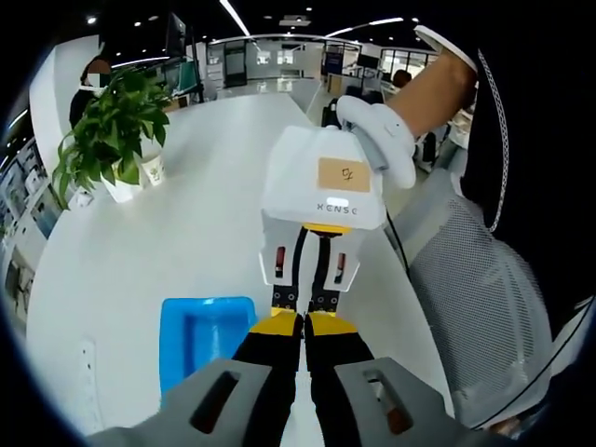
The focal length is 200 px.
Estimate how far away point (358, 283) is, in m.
0.278
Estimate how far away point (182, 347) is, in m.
0.186
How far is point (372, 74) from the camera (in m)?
3.595
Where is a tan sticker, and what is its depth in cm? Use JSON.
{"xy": [344, 173], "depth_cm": 8.6}
